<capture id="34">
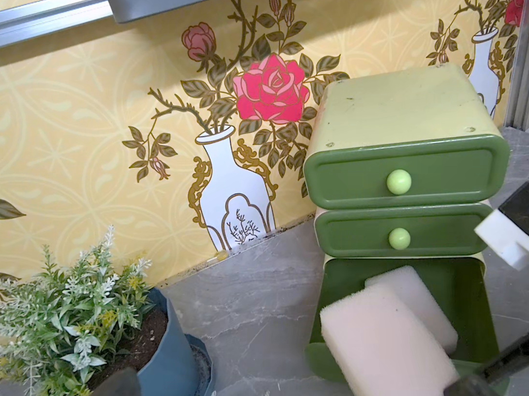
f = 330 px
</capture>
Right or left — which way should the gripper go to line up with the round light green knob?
Right

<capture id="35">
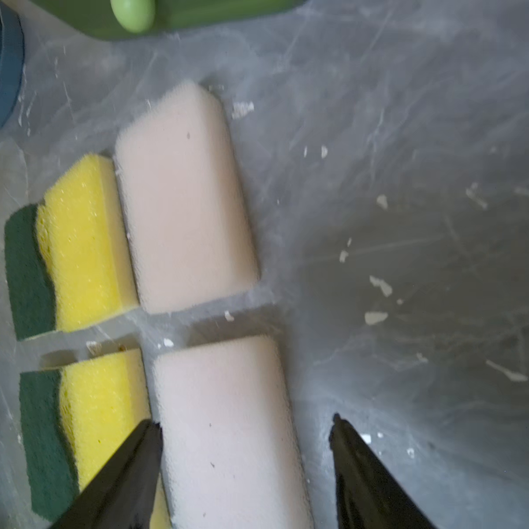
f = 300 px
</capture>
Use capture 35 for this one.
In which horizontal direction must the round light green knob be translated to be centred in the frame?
Right

